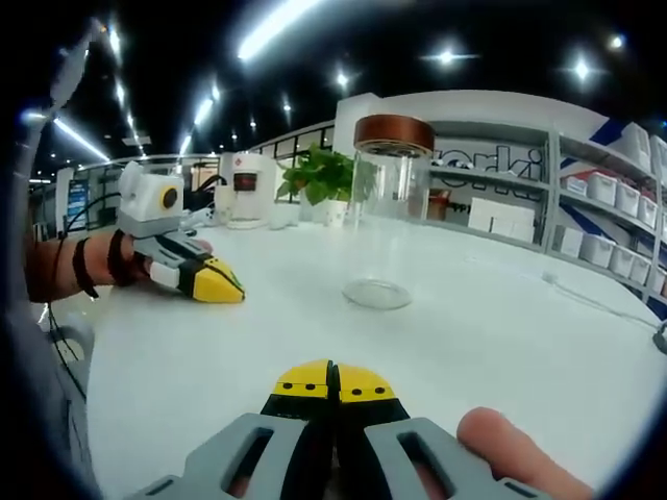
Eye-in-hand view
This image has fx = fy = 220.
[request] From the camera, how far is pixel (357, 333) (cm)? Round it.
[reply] ~17 cm.
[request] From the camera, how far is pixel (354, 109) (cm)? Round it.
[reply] ~297 cm.
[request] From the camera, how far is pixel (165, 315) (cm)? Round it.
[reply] ~15 cm.
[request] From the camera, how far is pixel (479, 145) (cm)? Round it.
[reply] ~198 cm.
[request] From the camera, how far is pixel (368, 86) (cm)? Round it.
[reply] ~269 cm.
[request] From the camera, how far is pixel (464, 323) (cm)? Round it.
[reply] ~18 cm.
